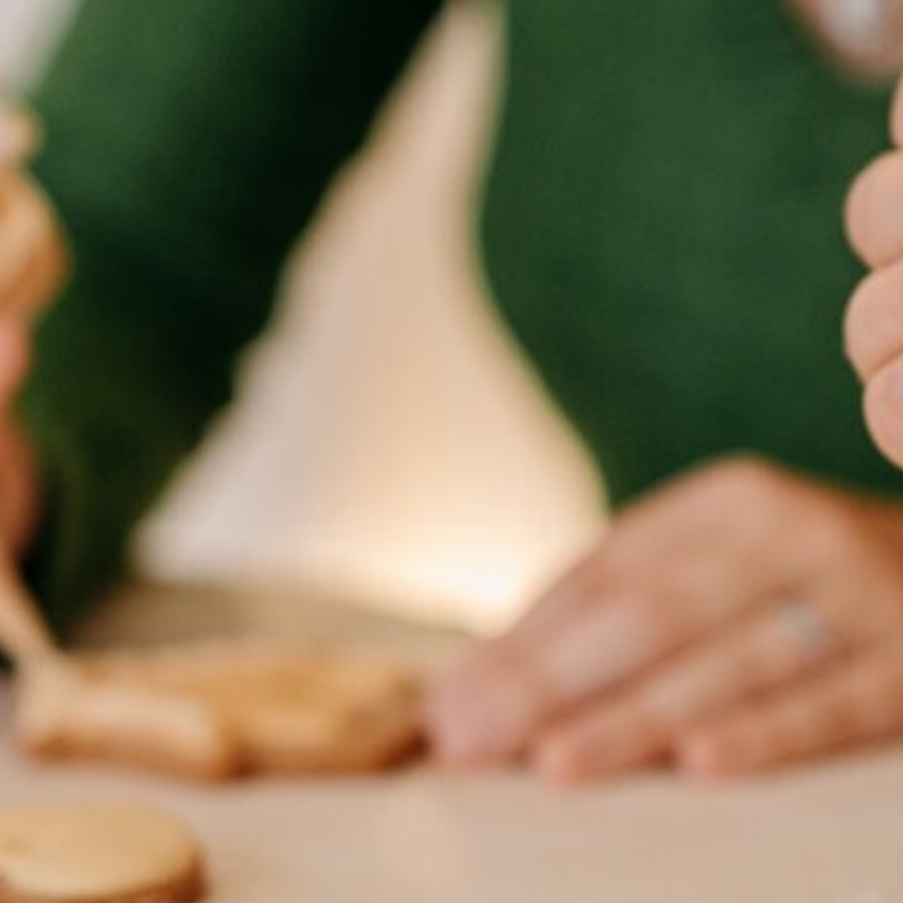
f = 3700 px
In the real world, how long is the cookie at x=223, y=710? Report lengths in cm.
close to 10.0 centimetres

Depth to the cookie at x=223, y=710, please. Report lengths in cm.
I'd say 91.8 centimetres.

